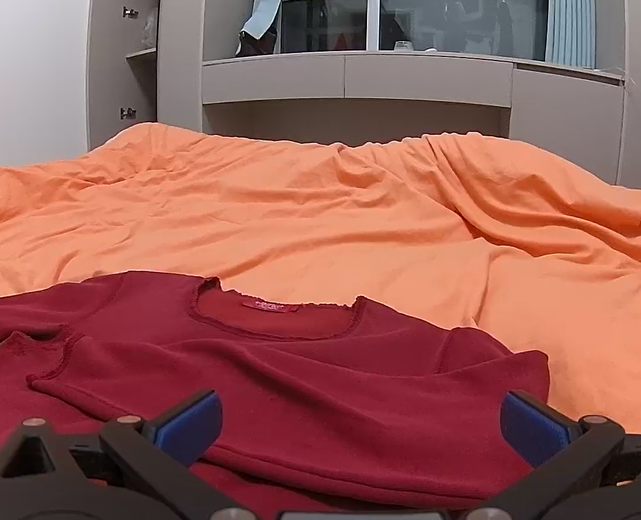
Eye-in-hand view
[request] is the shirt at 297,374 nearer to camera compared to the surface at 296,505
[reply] no
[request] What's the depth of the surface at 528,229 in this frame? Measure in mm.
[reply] ~676 mm
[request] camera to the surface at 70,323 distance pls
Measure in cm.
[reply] ~38.3 cm
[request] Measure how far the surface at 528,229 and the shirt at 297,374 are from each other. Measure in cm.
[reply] ~53.7 cm
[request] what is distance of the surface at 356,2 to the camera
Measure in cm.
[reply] ~227.2 cm
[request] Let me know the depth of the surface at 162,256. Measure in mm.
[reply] ~611 mm
